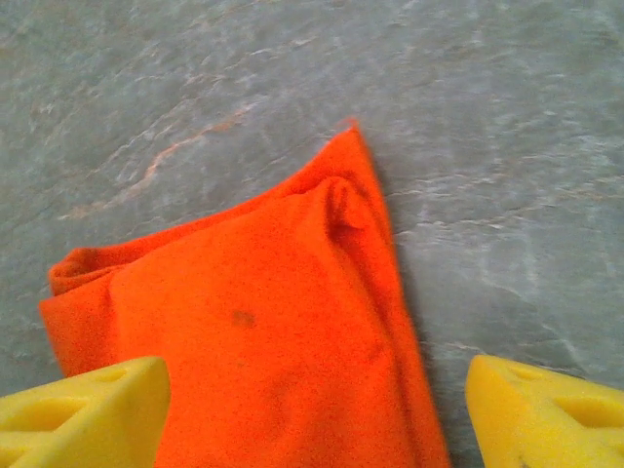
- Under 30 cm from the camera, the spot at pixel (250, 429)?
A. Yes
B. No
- A
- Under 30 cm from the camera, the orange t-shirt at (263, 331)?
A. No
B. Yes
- B
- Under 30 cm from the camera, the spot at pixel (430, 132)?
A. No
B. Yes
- B
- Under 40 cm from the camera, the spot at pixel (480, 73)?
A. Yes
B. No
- A
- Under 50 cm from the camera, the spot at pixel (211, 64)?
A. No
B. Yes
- B
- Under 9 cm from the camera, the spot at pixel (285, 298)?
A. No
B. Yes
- A
